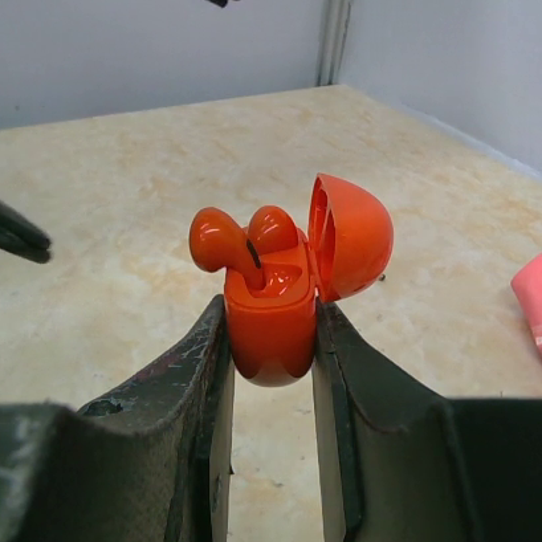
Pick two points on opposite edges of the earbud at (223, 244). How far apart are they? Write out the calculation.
True size ≈ 1.7 cm
Edge pixels: (190, 231), (259, 258)
Size in the image = √((259 − 190)² + (258 − 231)²) = 74 px
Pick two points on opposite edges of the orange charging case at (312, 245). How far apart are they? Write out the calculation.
True size ≈ 4.9 cm
Edge pixels: (232, 352), (358, 186)
Size in the image = √((358 − 232)² + (352 − 186)²) = 208 px
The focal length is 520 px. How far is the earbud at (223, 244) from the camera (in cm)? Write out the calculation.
Distance from the camera = focal length × true size / size in the image = 520 × 1.7 / 74 = 11.9 cm
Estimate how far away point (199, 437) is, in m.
0.080
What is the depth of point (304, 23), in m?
0.876
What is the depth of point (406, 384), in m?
0.086
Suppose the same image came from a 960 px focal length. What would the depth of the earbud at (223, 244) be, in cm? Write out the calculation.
Distance from the camera = focal length × true size / size in the image = 960 × 1.7 / 74 = 22.1 cm
